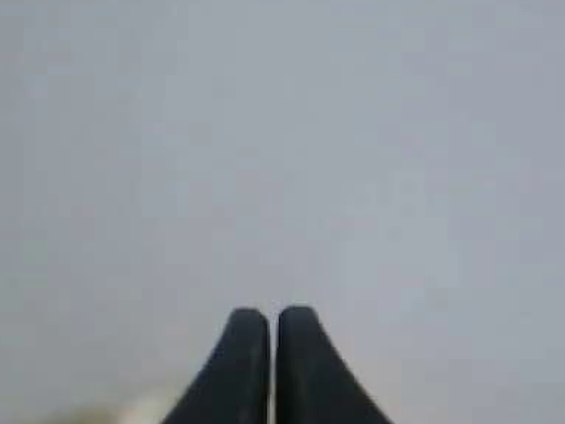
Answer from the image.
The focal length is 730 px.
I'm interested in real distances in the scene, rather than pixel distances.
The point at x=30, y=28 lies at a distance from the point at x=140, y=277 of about 0.24 meters.
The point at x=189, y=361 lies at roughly 0.69 meters from the camera.
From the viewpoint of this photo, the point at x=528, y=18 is 0.62 meters away.
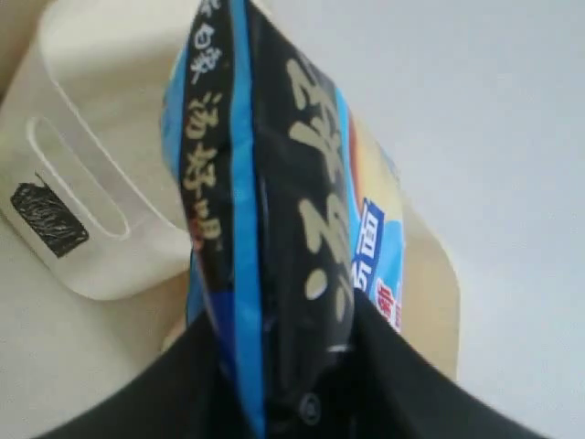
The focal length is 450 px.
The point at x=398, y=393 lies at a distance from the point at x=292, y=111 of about 0.05 meters.
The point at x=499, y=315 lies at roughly 0.46 meters from the camera.
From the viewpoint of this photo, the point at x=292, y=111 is 0.08 meters away.
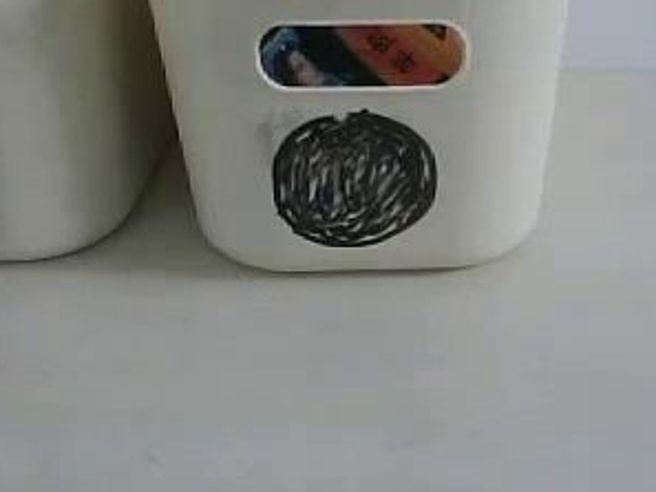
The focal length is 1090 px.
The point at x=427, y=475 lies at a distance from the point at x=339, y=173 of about 0.14 meters.
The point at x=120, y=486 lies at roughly 0.39 meters from the camera.
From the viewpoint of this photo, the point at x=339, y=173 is 0.45 meters away.
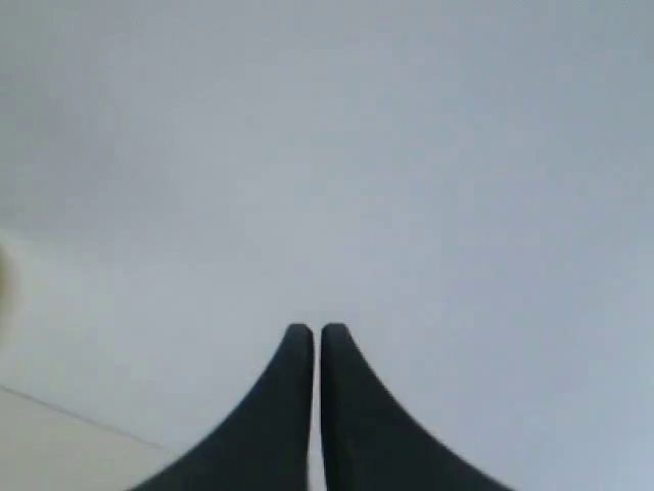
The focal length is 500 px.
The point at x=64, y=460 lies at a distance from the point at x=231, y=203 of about 0.30 meters.
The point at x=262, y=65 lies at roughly 0.25 meters from the camera.
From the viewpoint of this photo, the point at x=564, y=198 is 0.29 meters away.
